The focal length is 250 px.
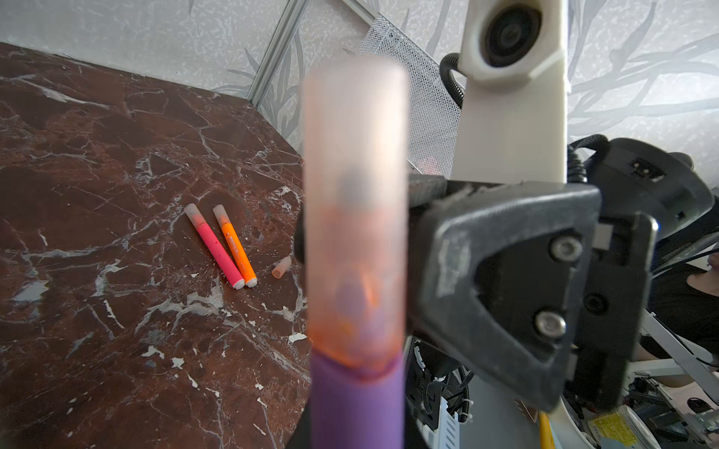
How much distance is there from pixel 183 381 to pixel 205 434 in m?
0.048

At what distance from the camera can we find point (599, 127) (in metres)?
0.541

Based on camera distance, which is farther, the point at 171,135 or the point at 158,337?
the point at 171,135

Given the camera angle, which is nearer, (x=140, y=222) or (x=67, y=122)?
(x=140, y=222)

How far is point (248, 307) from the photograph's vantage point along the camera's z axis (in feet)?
1.045

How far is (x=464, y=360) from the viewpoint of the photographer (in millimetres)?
54

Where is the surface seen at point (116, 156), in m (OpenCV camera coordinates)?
(-0.329, -0.085, 0.342)

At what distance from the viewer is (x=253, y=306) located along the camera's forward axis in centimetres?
32.4

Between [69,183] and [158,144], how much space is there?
0.486 ft

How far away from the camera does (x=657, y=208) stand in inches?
5.02

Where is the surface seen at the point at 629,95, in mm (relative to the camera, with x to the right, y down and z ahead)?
(551, -244, 512)

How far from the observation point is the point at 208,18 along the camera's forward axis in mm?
563

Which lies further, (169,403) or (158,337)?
(158,337)

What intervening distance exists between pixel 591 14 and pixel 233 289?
794 millimetres

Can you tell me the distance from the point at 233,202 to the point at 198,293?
0.175 metres

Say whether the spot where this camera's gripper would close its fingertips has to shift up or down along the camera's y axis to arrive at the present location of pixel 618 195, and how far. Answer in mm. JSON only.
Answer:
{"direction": "up", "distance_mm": 65}

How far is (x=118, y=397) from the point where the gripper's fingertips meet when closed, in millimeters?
230

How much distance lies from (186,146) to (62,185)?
0.192 m

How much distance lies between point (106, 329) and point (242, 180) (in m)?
0.306

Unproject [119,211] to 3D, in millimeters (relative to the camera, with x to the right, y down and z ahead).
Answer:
(-280, -13, 295)

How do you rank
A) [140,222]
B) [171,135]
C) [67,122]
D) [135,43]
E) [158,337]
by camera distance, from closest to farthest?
[158,337] < [140,222] < [67,122] < [171,135] < [135,43]

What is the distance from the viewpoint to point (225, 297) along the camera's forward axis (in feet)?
1.011

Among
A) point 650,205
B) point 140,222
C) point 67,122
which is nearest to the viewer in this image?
point 650,205

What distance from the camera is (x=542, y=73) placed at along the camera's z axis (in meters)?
0.096

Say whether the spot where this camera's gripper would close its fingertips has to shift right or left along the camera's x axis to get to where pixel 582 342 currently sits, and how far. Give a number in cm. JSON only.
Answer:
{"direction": "right", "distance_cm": 8.3}

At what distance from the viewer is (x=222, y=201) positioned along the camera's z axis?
413 millimetres

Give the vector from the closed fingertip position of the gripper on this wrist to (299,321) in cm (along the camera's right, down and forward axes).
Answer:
(-8.2, 7.7, 25.8)
